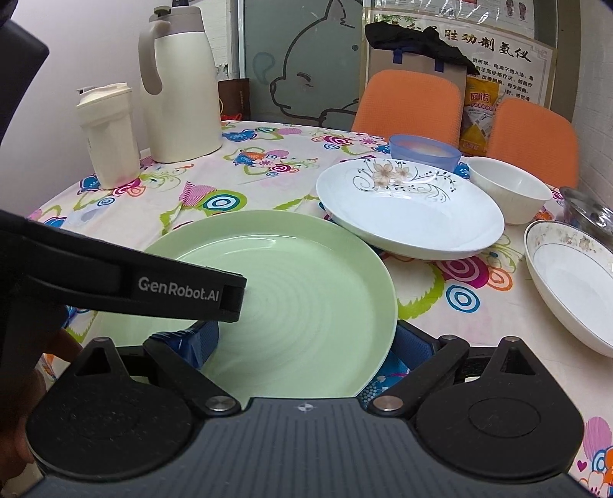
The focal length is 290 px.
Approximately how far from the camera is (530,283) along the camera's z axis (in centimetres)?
19.4

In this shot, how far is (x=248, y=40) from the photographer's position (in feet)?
4.58

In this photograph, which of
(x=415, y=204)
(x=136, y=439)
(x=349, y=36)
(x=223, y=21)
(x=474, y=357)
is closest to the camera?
(x=136, y=439)

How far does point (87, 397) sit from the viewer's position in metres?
0.04

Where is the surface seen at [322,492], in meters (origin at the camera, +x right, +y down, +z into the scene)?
(0.002, 0.037, 0.033)

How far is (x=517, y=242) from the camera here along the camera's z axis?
243mm

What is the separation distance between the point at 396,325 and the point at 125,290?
11.2cm

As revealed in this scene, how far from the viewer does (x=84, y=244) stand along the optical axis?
0.05 m

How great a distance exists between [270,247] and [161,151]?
319 millimetres

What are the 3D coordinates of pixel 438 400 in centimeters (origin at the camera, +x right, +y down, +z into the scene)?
(3.0, 3.4, 5.4)

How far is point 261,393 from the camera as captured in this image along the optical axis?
130 millimetres

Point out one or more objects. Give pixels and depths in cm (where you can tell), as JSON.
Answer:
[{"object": "pale green plate", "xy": [291, 283], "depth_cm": 18.9}, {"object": "blue bowl", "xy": [424, 152]}, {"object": "glass bowl", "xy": [585, 210]}, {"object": "white bowl", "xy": [508, 192], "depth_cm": 23.2}, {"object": "cream jug", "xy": [184, 91], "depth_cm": 34.9}, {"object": "gold-rimmed plate", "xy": [571, 279]}]

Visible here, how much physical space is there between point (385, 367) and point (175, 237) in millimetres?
172

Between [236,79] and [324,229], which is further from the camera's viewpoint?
[236,79]

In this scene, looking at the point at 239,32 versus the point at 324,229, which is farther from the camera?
the point at 239,32

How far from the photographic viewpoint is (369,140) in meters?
0.49

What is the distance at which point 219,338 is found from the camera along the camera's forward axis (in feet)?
0.51

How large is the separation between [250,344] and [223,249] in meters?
0.08
